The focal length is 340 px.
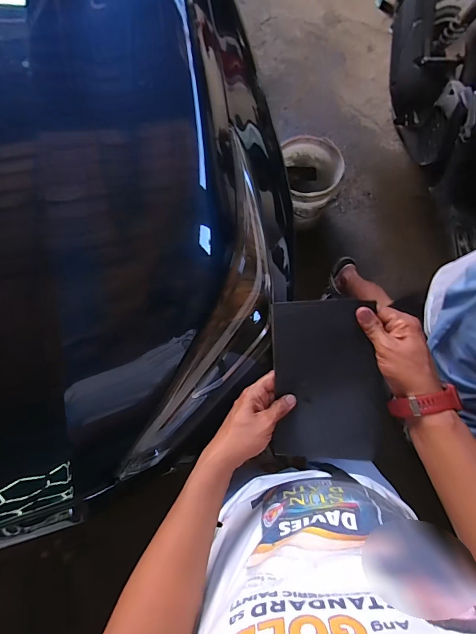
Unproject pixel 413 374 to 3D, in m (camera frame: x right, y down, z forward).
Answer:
(0.212, 0.069, 0.415)

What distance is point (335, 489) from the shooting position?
45.1cm

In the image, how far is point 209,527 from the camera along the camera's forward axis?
40.9 centimetres

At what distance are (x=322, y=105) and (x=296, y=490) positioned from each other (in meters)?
2.024

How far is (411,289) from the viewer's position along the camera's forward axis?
1.514 m

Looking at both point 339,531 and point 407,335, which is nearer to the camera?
point 339,531

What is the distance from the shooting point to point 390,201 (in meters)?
1.824

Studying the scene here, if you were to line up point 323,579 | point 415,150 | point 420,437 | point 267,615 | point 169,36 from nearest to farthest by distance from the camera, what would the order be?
point 267,615, point 323,579, point 420,437, point 169,36, point 415,150

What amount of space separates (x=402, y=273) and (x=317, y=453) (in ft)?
4.281

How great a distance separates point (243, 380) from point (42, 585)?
133.0cm

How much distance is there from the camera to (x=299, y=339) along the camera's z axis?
0.489 m

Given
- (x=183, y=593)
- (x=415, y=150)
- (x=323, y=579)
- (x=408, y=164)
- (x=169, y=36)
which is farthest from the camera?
(x=408, y=164)

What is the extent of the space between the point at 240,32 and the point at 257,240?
1.889ft

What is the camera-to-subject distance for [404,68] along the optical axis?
4.368 feet

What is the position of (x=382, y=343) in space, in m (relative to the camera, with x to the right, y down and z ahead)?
(0.184, 0.033, 0.436)

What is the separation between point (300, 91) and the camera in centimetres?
184.0

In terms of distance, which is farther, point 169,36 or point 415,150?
point 415,150

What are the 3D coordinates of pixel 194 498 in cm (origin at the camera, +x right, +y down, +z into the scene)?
(-5.2, 21.8, 41.0)

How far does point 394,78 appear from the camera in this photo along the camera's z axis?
4.472 ft

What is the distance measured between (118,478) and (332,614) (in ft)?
1.387

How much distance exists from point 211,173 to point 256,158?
0.230 metres

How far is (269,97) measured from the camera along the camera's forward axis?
77.61 inches

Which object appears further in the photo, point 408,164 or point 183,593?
point 408,164
